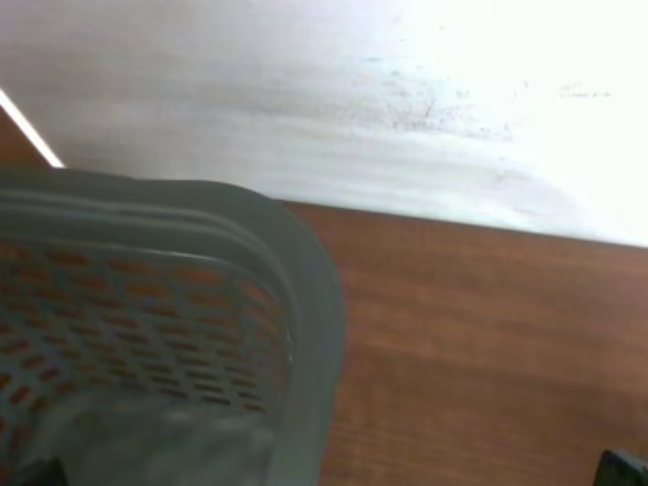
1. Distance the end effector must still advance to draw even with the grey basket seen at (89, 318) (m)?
0.218 meters from the fingertips.
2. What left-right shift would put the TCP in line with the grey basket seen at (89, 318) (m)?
Should be 0.153 meters to the left.
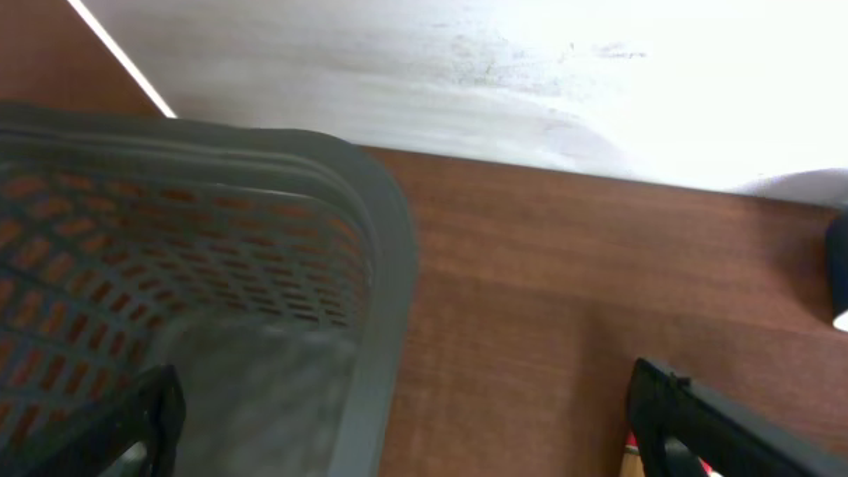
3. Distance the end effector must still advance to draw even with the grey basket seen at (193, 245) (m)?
0.215 meters from the fingertips.
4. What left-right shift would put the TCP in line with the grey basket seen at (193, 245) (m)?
Should be 0.154 meters to the left.
